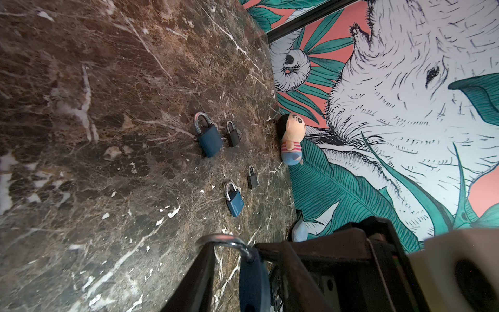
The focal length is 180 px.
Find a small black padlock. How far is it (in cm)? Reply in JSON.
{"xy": [234, 139], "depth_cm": 37.5}
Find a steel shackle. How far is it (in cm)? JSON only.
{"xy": [200, 113], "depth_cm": 29.1}
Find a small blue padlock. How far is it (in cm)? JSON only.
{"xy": [210, 141], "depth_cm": 29.6}
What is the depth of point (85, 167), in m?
0.163
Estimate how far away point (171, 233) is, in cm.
23.0
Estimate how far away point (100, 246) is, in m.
0.165
